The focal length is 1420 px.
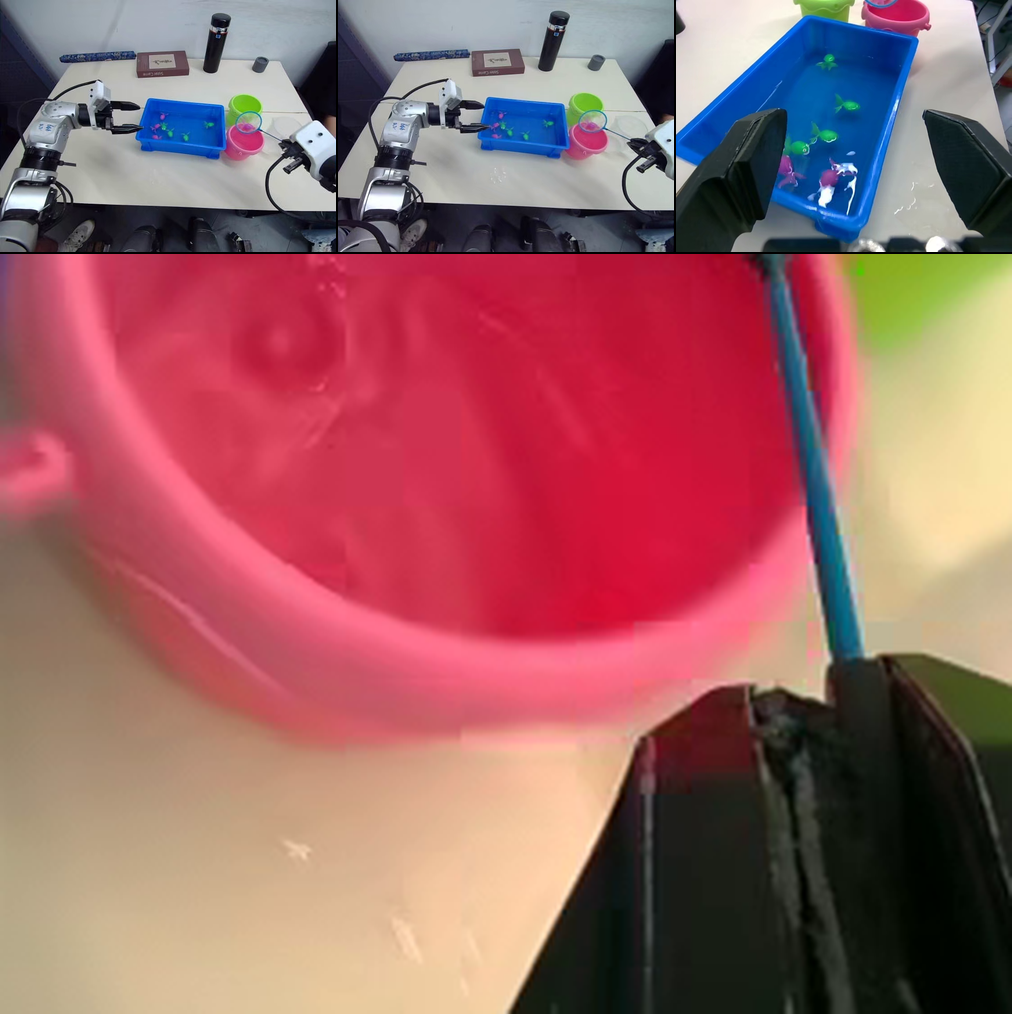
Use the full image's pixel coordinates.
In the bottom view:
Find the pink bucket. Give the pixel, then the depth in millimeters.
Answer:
[314, 447], 253 millimeters

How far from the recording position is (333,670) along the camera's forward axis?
7.00 inches

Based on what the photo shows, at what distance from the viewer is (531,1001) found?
0.07 m

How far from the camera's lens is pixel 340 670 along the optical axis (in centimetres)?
17.7

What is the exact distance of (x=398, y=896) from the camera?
10.00 inches

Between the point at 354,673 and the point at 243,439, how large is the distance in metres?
0.08

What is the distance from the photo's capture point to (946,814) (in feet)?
0.23

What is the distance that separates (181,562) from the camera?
0.17 m

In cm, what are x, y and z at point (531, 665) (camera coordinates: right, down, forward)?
(0.3, 0.4, 17.9)

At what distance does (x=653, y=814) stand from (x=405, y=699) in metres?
0.11

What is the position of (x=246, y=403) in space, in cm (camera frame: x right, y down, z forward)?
(-4.3, -3.9, 25.0)

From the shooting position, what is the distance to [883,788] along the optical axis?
77mm

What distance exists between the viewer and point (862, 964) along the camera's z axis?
6.5 cm
